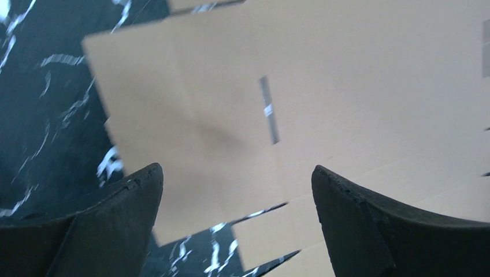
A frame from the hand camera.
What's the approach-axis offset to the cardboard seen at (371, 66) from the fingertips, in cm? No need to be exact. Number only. 12
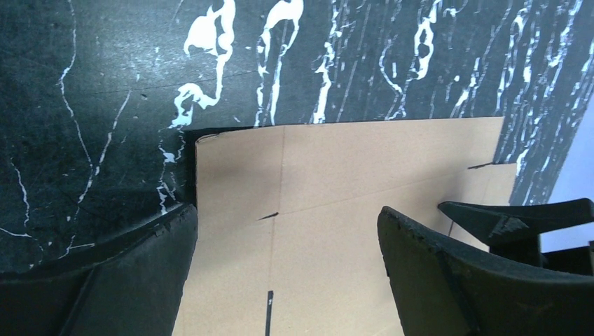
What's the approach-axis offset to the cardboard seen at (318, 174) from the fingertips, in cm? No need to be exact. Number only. 5
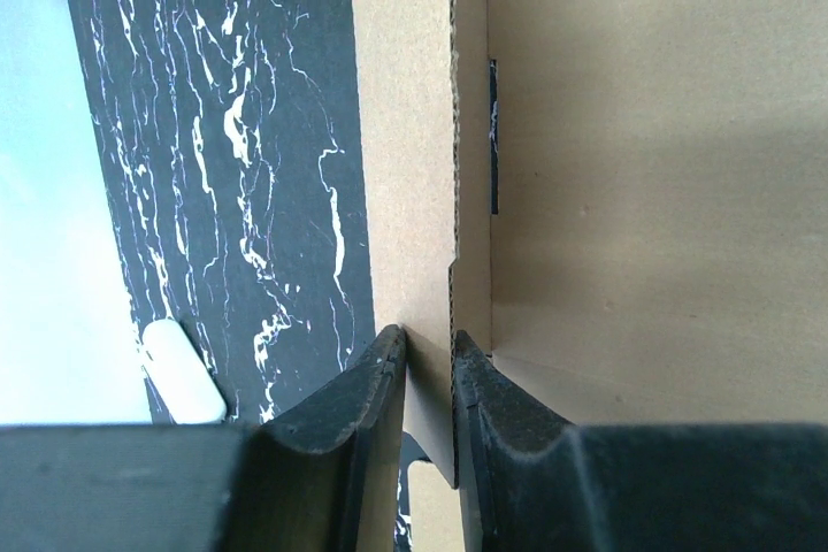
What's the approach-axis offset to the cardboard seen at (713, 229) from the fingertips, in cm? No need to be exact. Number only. 3
